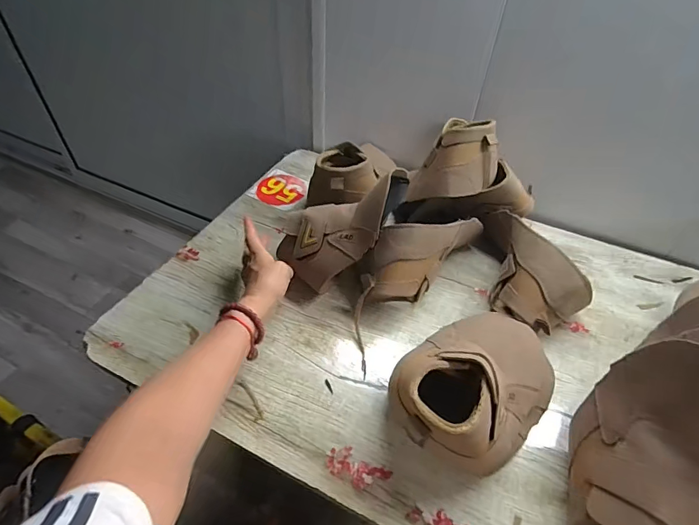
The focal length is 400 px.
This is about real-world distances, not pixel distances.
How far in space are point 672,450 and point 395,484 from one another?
0.267 meters

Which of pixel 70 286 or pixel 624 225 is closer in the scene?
pixel 624 225

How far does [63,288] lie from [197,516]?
44.00 inches

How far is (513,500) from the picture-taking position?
44.0 cm

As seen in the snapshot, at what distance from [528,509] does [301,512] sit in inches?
18.50

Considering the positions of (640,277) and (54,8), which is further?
(54,8)

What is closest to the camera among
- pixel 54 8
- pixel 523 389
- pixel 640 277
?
pixel 523 389

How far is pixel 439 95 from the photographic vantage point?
31.62 inches

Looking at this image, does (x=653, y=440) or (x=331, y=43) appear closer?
(x=653, y=440)

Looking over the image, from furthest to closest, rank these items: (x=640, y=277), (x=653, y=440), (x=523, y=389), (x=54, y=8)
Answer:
1. (x=54, y=8)
2. (x=640, y=277)
3. (x=523, y=389)
4. (x=653, y=440)

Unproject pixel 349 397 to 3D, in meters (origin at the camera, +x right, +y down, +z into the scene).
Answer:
(0.000, 0.173, 0.509)

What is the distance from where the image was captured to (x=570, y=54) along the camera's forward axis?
685 millimetres

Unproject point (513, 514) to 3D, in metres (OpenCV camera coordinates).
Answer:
(0.177, 0.272, 0.431)

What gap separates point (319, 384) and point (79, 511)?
0.317 m

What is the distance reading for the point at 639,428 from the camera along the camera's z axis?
381 mm

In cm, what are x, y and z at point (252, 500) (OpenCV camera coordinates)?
(-18.2, 44.7, 74.6)

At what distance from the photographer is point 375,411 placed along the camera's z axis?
499 millimetres

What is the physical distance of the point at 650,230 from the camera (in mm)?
734

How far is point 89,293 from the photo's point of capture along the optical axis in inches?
57.31

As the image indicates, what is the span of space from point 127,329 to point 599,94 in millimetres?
859

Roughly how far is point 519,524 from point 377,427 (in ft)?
0.582

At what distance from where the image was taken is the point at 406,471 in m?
0.451

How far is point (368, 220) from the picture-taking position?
1.763ft
